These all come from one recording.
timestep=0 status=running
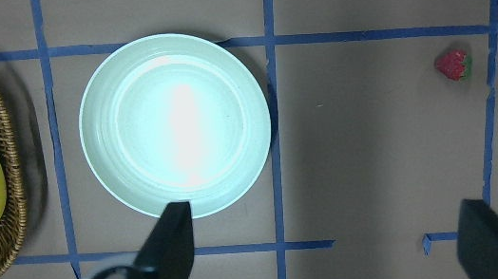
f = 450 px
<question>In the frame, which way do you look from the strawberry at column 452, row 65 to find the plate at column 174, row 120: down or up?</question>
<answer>down</answer>
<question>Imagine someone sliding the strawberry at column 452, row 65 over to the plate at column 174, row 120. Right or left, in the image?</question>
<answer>left</answer>
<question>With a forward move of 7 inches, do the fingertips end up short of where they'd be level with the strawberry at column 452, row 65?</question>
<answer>Yes</answer>
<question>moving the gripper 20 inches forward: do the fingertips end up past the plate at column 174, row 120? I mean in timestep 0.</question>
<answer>Yes</answer>
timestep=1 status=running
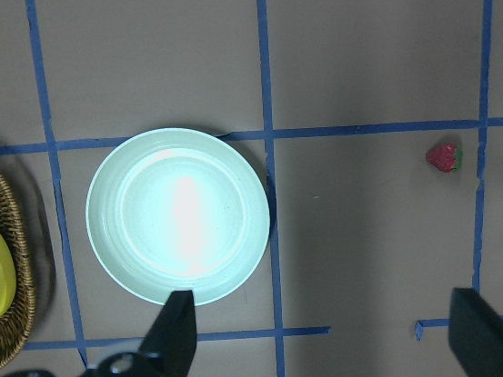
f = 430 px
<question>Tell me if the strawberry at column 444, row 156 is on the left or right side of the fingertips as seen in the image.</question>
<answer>right</answer>
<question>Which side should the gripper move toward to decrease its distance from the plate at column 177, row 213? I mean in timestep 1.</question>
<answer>left</answer>
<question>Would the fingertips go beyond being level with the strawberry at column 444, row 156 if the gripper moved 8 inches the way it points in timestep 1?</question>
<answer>No</answer>
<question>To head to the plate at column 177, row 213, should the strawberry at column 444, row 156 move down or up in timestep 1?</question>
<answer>down</answer>
